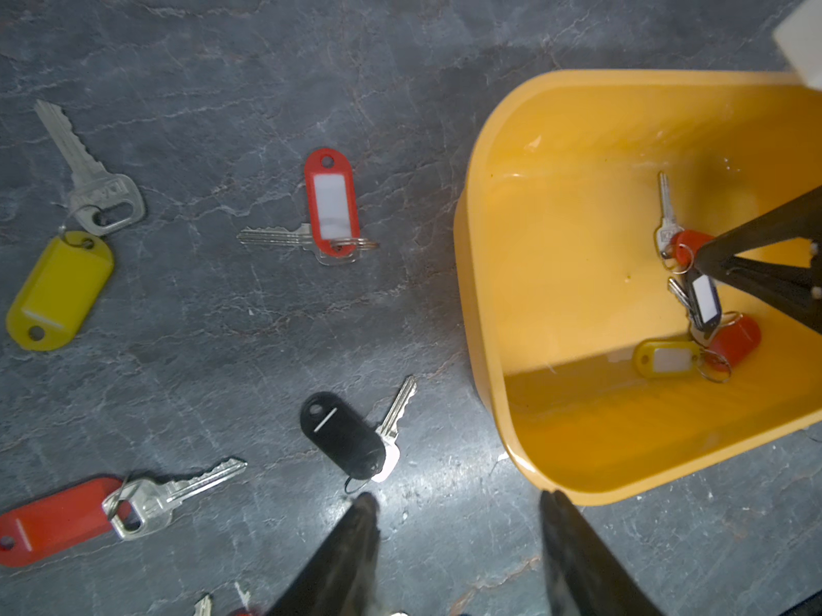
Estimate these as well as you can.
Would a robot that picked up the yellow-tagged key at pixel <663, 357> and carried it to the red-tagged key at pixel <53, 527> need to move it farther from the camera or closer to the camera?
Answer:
closer
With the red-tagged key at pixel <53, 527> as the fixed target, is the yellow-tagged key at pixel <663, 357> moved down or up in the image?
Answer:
down
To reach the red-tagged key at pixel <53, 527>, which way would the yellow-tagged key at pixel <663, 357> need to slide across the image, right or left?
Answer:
left
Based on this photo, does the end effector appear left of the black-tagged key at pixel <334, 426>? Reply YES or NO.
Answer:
NO
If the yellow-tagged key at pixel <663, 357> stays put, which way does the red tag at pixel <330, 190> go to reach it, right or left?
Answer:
right
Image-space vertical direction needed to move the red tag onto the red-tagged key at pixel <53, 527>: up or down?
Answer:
down
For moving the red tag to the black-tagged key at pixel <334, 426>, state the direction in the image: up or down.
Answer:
down
